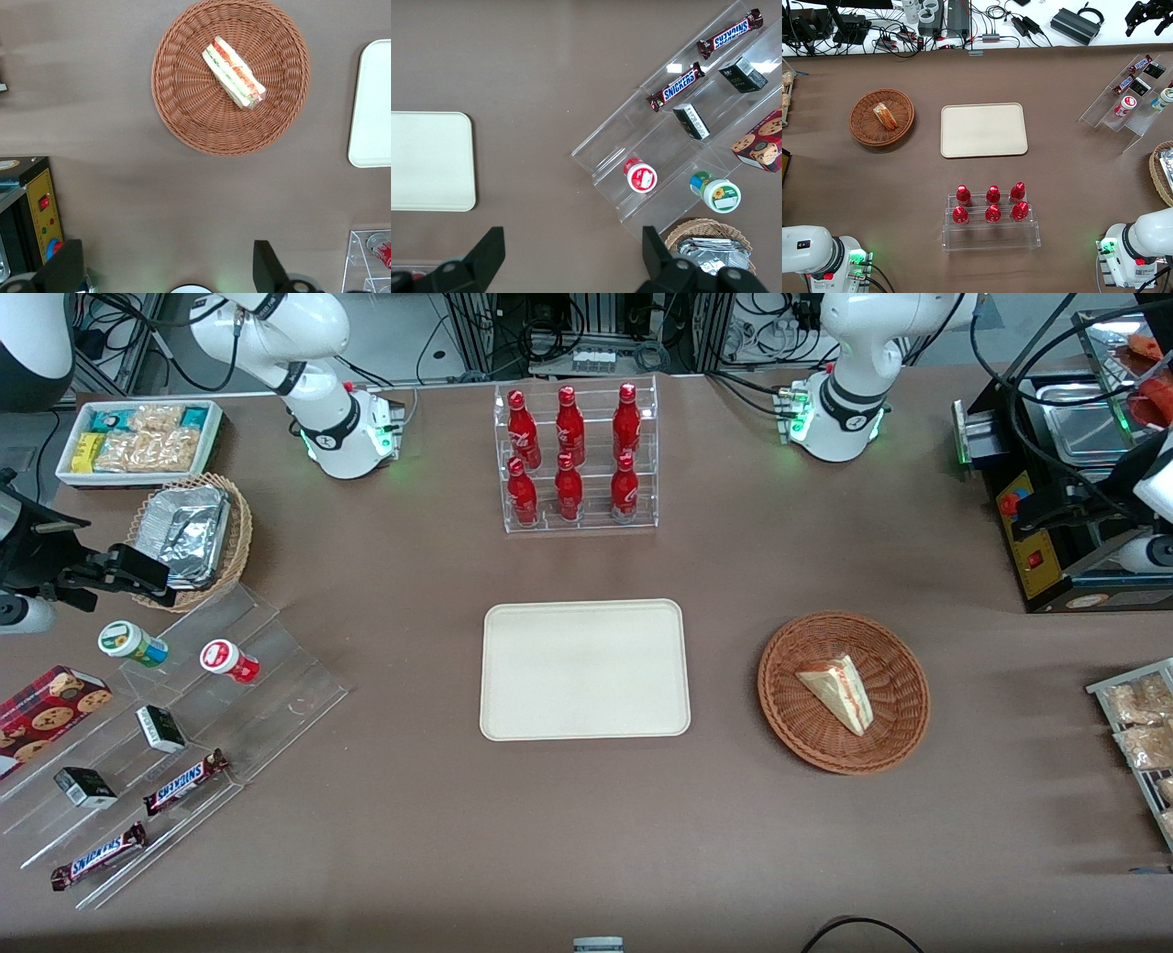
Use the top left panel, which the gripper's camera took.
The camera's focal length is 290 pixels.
I'm wondering how far the soft sandwich near (233, 73) is from the basket near (188, 114). Report lengths in inches. 5.5
I'm wondering how far pixel (200, 156) is from pixel (178, 241). Report lengths in inches. 8.8
I'm wondering how far pixel (14, 5) is from pixel (251, 74). Report lengths in inches. 18.2
I'm wondering how far pixel (6, 154) is from pixel (131, 136). Report lengths in inches. 11.0
Depth of the basket near (188, 114) from the viewer? Report lengths in inches. 23.5
